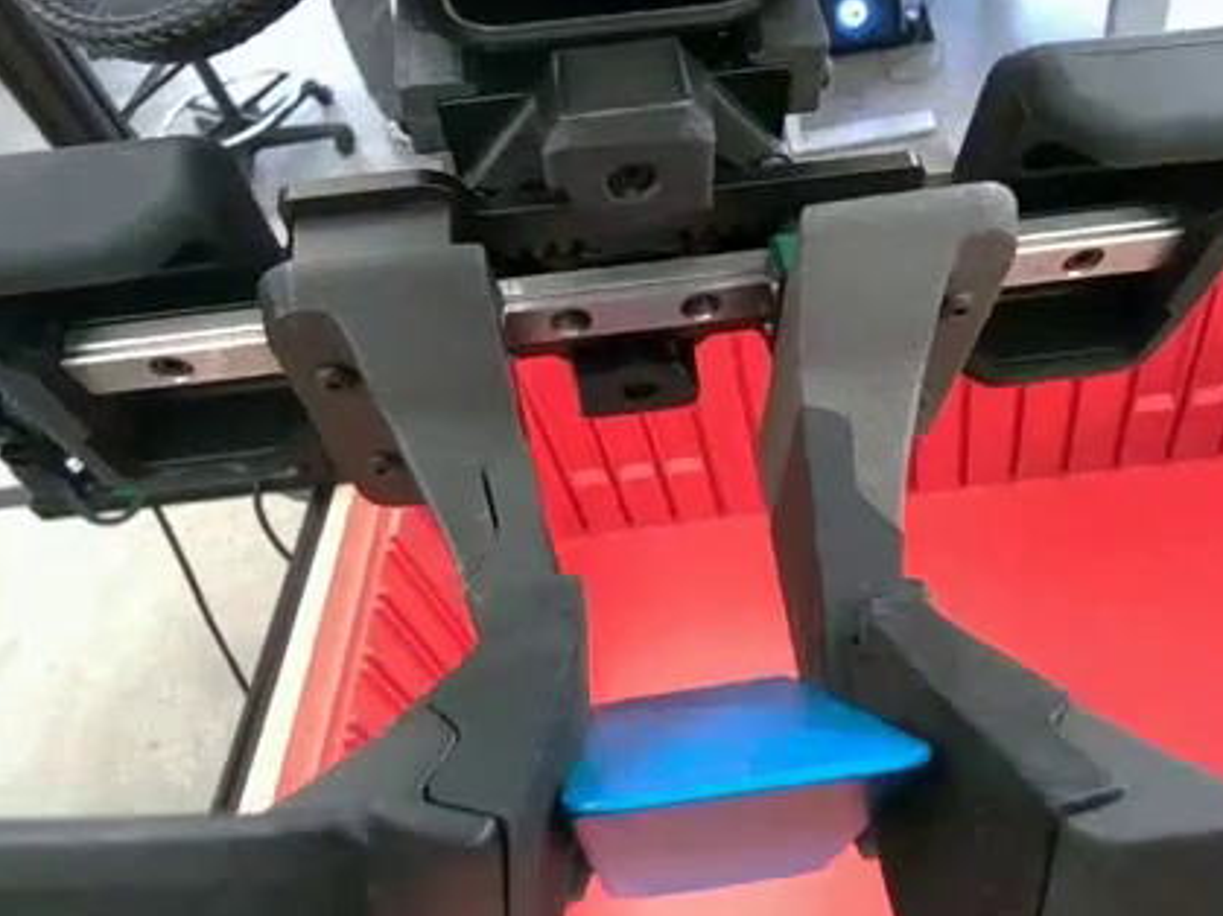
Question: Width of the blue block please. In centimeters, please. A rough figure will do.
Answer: roughly 2 cm

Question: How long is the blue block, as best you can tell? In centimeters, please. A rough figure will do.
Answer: roughly 3 cm

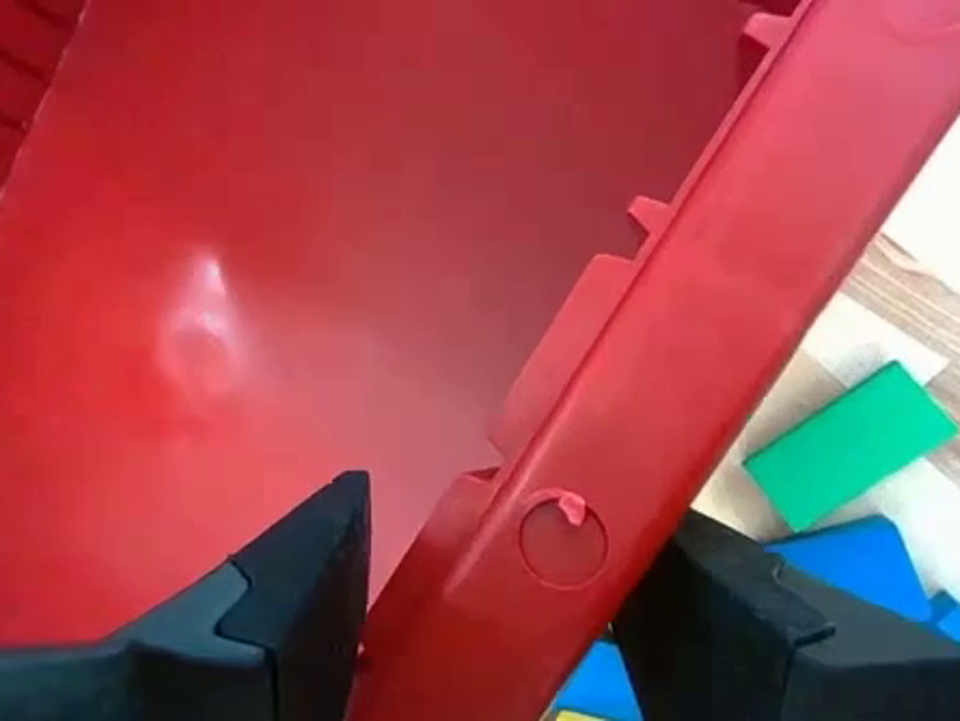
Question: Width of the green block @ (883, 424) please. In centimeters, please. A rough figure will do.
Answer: roughly 3 cm

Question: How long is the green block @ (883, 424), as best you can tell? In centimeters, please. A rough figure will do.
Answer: roughly 6 cm

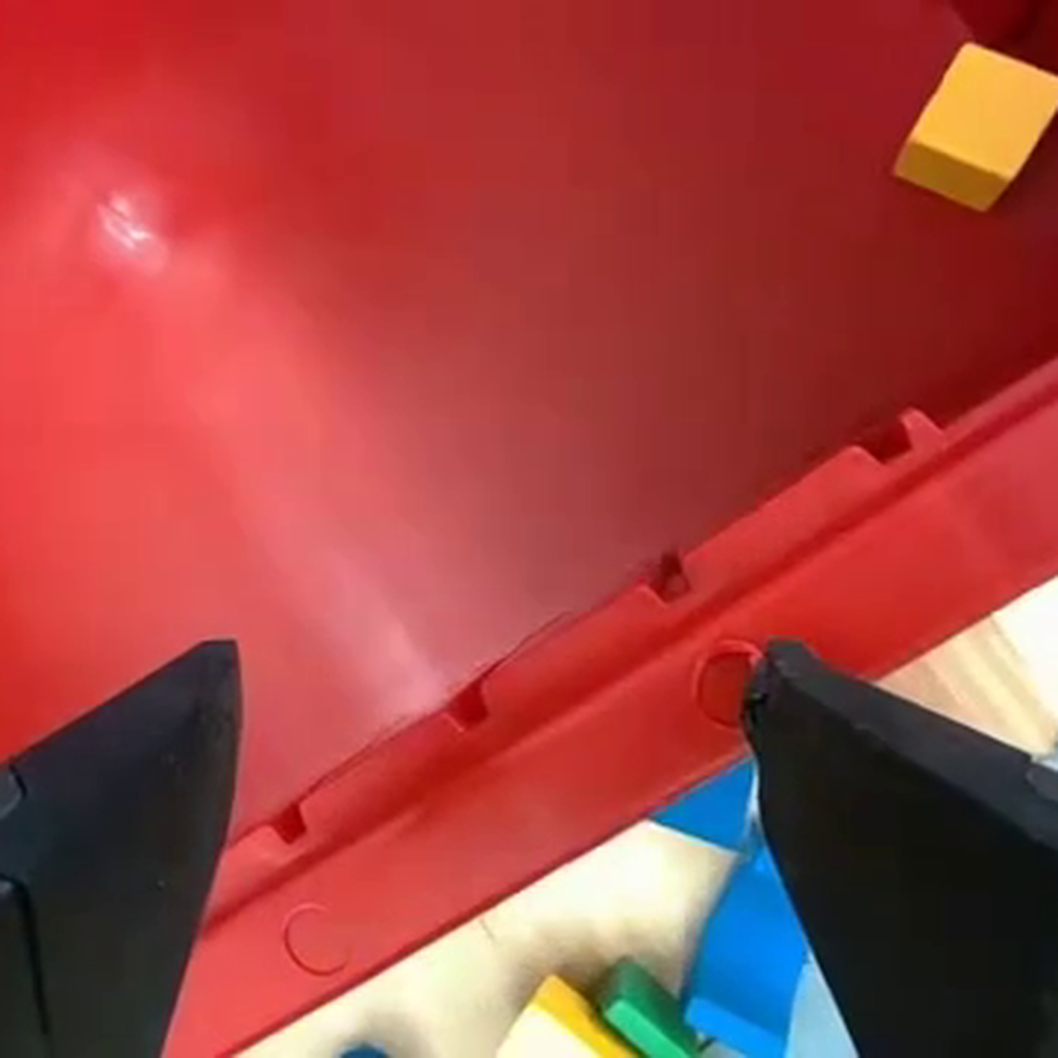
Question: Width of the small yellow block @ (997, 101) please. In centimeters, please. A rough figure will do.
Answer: roughly 3 cm

